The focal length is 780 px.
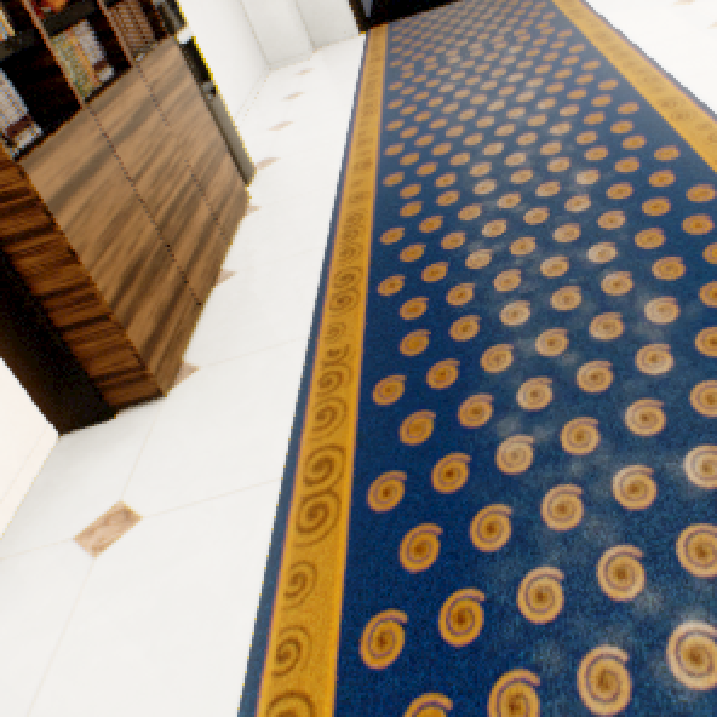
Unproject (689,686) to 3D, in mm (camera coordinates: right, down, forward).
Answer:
(620, 604, 1436)

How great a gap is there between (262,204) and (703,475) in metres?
3.13

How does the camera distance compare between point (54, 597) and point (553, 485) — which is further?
point (54, 597)

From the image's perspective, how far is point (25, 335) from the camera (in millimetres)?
2851

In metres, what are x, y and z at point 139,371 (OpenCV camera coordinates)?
(-0.74, 0.03, 2.95)

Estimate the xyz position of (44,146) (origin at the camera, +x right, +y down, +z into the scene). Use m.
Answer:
(-0.99, -0.70, 2.66)

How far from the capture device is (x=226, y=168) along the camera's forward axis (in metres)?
4.21

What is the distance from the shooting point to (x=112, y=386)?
9.80ft

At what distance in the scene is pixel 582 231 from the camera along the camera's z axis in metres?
2.87

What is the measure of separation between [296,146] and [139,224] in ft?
7.04

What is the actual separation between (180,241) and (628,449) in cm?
221

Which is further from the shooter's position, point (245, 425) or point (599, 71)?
point (599, 71)

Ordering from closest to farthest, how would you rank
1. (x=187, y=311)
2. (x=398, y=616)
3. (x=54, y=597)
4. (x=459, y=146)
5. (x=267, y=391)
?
(x=398, y=616) → (x=54, y=597) → (x=267, y=391) → (x=187, y=311) → (x=459, y=146)

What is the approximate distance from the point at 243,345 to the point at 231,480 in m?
0.78

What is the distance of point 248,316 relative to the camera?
10.9 feet

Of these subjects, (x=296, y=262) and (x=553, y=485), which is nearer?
(x=553, y=485)

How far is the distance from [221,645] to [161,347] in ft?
4.40

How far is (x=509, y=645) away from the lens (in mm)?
1661

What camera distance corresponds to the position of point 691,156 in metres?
3.04

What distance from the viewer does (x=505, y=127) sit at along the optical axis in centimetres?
405

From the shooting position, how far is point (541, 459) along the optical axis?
2.03 meters

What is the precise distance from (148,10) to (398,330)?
2.29 metres

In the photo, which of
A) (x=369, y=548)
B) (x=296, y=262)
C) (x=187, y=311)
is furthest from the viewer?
(x=296, y=262)
